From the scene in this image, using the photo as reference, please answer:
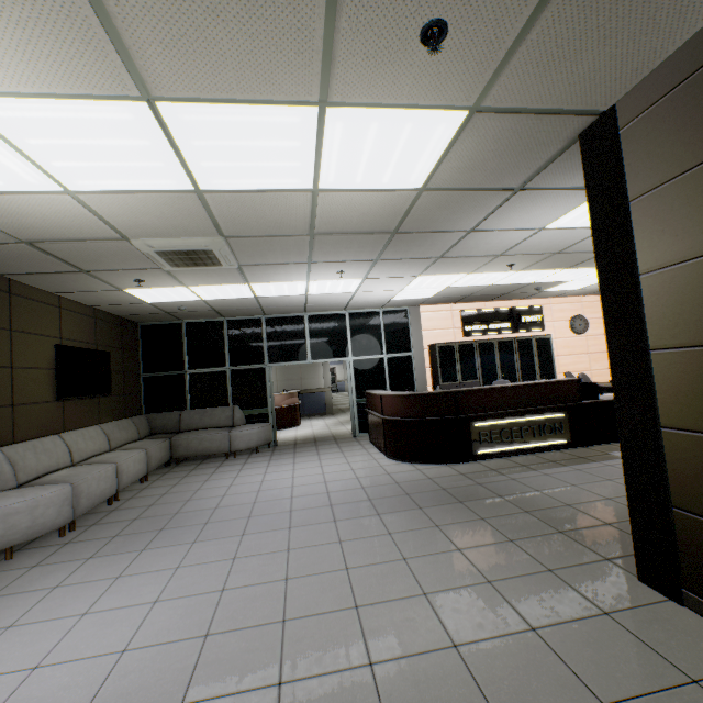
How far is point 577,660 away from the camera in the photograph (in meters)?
1.87

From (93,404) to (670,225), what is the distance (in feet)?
26.5

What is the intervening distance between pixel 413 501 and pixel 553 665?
2.48m

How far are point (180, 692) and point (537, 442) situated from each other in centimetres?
581

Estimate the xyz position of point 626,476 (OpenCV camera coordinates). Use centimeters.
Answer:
(196, 89, 251)

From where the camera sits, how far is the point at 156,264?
15.3 feet

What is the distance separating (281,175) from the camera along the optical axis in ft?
9.44

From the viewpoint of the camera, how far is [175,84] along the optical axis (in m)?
1.93

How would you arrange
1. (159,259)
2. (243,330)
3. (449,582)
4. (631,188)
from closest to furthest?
(631,188) < (449,582) < (159,259) < (243,330)

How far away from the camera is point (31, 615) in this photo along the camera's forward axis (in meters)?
2.69

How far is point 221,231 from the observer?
3855mm

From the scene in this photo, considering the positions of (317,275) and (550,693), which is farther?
(317,275)

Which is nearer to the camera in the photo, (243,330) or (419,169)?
(419,169)

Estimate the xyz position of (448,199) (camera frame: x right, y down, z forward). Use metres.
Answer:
(0.98, -1.54, 3.55)

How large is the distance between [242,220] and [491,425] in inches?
193

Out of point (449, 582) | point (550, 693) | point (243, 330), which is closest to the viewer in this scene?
point (550, 693)

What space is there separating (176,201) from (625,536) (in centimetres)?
495

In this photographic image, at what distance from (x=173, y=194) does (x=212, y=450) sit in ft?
19.7

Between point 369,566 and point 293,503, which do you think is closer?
point 369,566

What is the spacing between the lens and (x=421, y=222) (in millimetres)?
4055

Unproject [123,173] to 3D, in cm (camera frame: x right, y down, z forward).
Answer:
(-173, -135, 267)

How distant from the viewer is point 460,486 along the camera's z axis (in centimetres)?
471

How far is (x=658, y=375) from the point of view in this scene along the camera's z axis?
2258 mm
